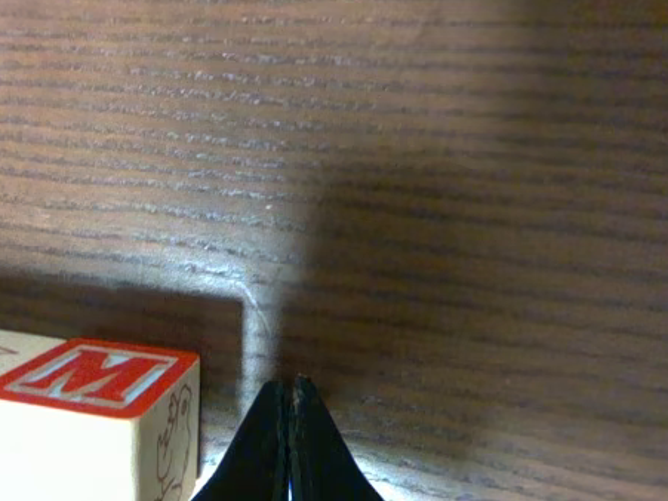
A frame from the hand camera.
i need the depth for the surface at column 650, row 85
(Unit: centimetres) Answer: 8.6
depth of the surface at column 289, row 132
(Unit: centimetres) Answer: 9.1
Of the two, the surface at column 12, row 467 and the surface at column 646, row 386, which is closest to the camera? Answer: surface at column 12, row 467
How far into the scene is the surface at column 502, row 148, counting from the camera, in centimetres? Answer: 8.9
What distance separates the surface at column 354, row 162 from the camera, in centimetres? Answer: 9.1
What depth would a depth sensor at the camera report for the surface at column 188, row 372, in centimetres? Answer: 9.0
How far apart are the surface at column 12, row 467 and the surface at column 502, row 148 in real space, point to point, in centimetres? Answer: 9.8
